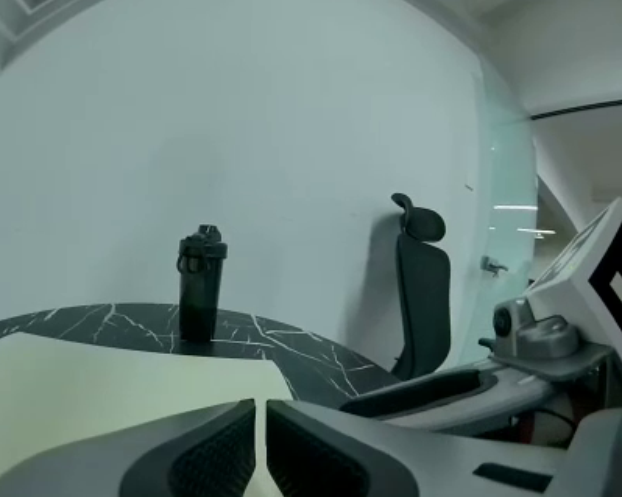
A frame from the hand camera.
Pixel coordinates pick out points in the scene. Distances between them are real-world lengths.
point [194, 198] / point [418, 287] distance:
81.0 centimetres.
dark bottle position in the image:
[198, 284]
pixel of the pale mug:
Not in view.
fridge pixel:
No fridge visible.
